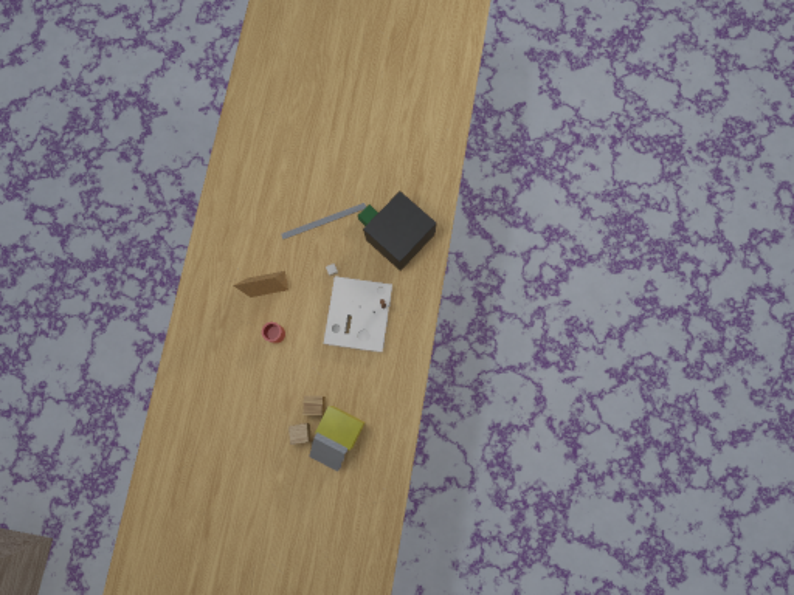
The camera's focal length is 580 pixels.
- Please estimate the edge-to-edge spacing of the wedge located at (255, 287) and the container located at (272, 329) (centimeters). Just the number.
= 7
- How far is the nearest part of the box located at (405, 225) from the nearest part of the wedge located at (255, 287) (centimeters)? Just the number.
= 18
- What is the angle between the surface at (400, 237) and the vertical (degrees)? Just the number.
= 90
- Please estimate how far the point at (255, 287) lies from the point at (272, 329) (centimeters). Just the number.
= 11
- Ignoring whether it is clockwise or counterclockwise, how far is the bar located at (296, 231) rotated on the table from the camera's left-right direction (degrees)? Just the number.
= 21
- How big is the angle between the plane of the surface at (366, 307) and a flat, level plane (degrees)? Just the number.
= 1
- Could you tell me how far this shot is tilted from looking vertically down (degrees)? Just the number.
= 10
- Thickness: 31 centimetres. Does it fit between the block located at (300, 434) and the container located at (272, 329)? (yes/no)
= no
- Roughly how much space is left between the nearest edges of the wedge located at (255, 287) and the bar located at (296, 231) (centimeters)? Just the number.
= 7
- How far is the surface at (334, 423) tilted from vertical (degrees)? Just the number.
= 90
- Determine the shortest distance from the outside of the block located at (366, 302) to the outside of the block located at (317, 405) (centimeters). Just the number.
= 10
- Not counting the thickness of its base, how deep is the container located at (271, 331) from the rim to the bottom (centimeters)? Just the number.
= 3
